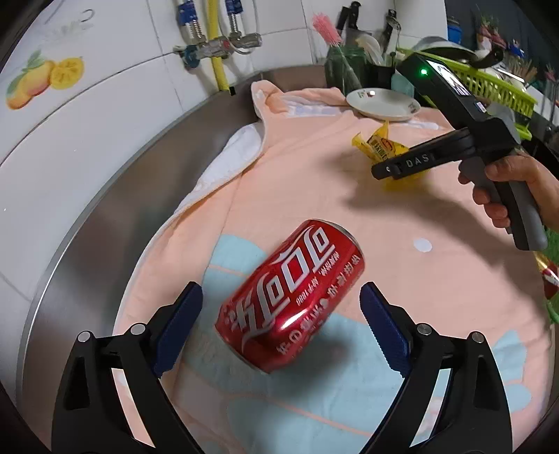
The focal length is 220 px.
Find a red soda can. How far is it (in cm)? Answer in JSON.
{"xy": [291, 294], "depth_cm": 12.5}
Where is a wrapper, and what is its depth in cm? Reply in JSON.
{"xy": [378, 145], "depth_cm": 23.8}
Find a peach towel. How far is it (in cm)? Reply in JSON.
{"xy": [307, 182], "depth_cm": 28.6}
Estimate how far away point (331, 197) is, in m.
0.260
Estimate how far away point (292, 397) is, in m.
0.127
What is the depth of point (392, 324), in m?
0.074
